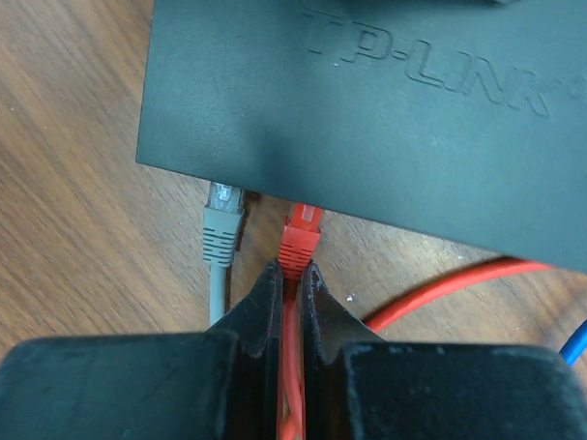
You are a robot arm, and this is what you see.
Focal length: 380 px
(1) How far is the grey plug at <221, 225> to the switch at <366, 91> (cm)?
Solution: 6.7 cm
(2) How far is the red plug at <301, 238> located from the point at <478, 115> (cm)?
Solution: 6.8 cm
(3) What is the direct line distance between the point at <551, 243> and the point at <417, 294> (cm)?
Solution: 5.1 cm
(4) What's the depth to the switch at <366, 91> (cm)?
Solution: 11.5 cm
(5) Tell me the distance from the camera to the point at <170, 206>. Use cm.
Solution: 14.7 cm
